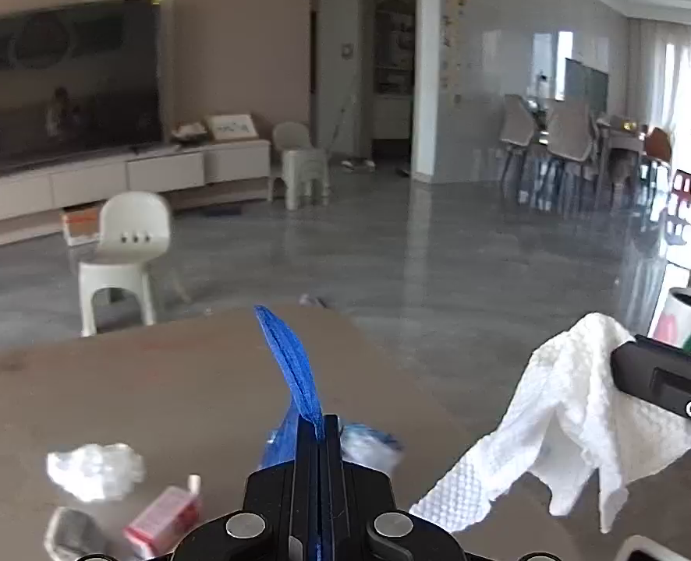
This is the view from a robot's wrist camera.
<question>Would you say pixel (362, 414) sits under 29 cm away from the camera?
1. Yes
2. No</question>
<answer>2</answer>
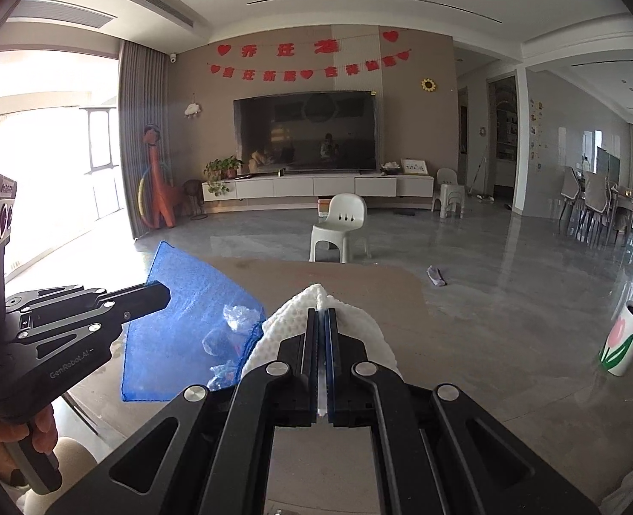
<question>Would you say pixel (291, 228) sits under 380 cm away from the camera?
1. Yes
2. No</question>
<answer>1</answer>
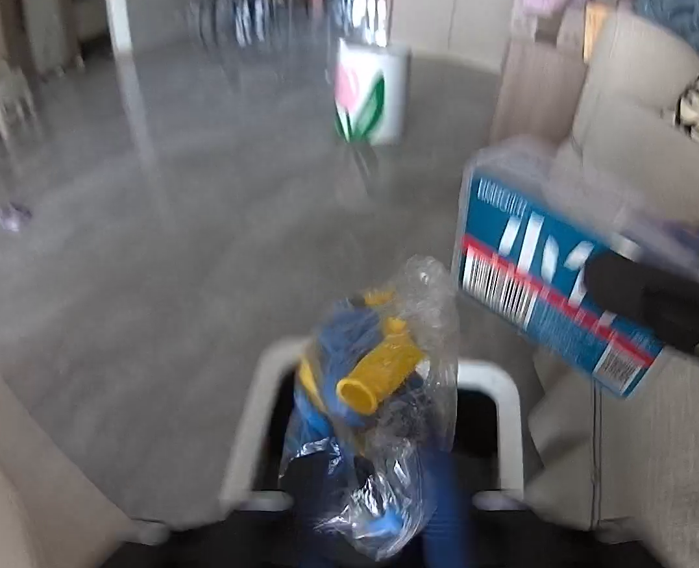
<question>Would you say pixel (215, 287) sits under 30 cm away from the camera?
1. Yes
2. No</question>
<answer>2</answer>
